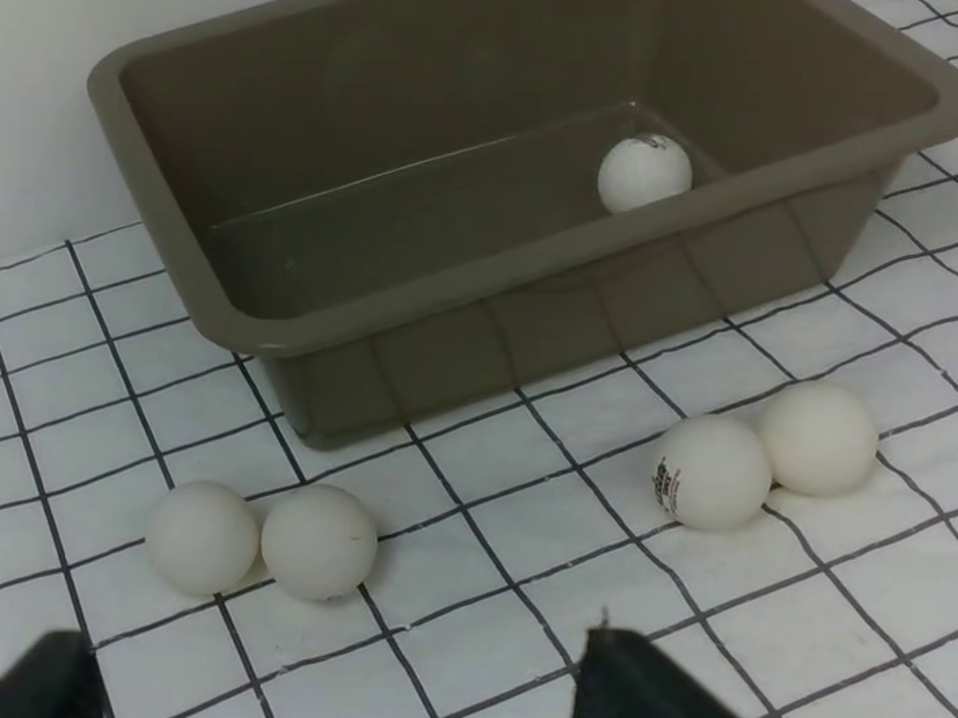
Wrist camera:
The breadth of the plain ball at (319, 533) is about 4.0 centimetres.
